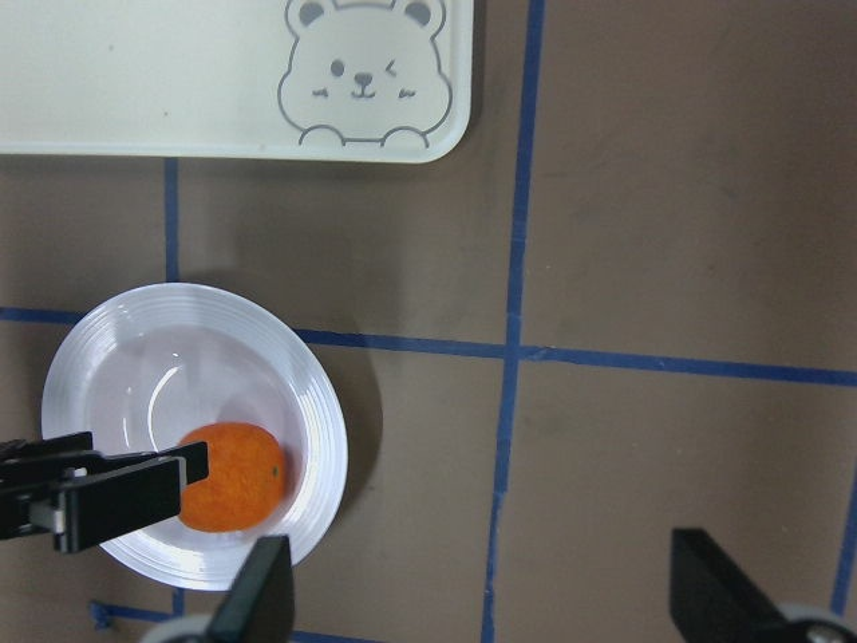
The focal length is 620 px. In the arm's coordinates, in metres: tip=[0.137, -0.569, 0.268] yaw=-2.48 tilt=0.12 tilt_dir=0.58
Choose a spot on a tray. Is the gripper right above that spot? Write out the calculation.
Tray: pixel (202, 79)
Spot straight below the gripper: (496, 364)
Offset right in the picture ≈ -0.194 m
Offset up in the picture ≈ 0.197 m
Picture right, in the arm's axes = (cos(yaw), sin(yaw)) = (cos(-2.48), sin(-2.48)) = (-0.789, -0.614)
Picture up, in the arm's axes = (-sin(yaw), cos(yaw)) = (0.614, -0.789)
Move = offset right * picture right + offset up * picture up = -0.194 * (-0.789, -0.614) + 0.197 * (0.614, -0.789) = (0.274, -0.036) m
Goal = tip + move = (0.137, -0.569) + (0.274, -0.036) = (0.411, -0.605) m
Distance to move = sqrt(0.274^2 + (-0.036)^2) = 0.276 m
Lined up (within 0.02 m)? 0.276 >= 0.02, so no
